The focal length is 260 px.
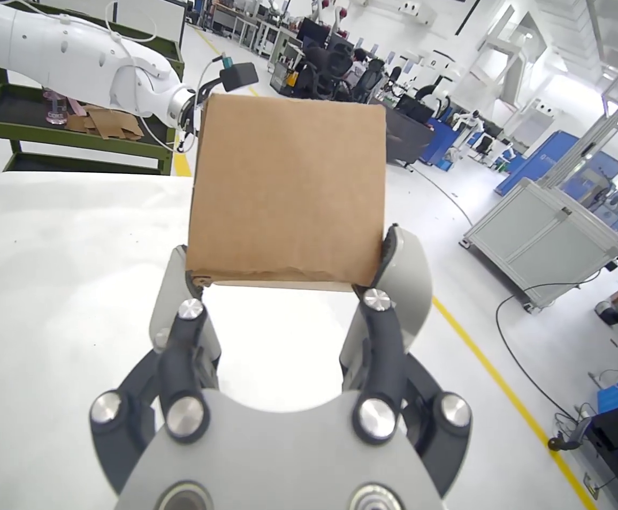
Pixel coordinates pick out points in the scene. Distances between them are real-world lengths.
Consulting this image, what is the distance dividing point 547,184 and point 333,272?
3319mm

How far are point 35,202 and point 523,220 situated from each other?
3.29 m

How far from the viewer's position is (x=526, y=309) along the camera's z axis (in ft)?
8.36

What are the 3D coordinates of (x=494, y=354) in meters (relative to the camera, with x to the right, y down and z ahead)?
(1.265, 0.677, 1.791)

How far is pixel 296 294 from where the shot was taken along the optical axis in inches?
21.28

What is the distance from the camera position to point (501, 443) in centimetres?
129.1

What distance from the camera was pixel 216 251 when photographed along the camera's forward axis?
0.09 meters

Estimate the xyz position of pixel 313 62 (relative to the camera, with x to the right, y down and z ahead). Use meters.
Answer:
(0.054, -2.757, 3.411)

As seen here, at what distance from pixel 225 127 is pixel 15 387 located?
41.3 cm

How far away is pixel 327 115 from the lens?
0.10 meters

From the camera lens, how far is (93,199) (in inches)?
18.35

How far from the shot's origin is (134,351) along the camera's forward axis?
0.34 meters

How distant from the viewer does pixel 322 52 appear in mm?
3327

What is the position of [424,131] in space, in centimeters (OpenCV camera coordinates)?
(171.8, -185.8, 377.5)

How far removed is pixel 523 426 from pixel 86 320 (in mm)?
2081

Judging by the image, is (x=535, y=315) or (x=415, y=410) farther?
(x=535, y=315)

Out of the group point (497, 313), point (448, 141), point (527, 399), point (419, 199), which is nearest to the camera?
point (527, 399)

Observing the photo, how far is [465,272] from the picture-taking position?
2492mm

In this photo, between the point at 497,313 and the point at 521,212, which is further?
the point at 521,212

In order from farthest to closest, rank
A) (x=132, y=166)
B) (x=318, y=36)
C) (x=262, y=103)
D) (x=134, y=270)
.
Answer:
(x=318, y=36) > (x=132, y=166) > (x=134, y=270) > (x=262, y=103)

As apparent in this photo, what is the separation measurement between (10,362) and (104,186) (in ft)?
1.21

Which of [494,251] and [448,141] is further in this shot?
[448,141]

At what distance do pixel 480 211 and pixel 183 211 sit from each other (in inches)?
188.24
